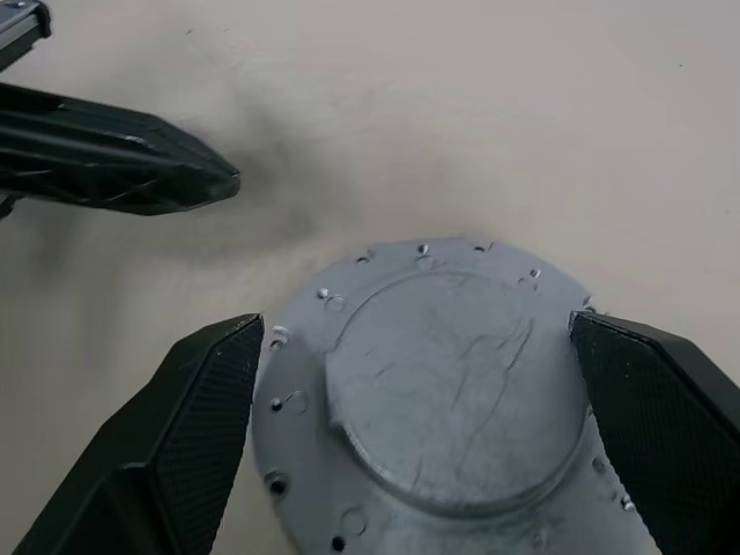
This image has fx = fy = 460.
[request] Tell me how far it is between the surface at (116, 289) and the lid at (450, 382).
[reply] Approx. 12.6 centimeters
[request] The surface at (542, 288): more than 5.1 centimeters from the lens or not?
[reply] Yes
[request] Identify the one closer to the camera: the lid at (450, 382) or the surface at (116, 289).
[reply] The lid at (450, 382)
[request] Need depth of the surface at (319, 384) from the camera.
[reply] Approx. 10.5 centimeters
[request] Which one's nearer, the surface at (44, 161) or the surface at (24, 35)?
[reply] The surface at (44, 161)
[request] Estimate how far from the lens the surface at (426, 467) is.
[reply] Approx. 8.9 centimeters
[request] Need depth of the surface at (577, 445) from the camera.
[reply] Approx. 9.0 centimeters
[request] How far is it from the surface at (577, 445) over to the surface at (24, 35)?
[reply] Approx. 20.0 centimeters
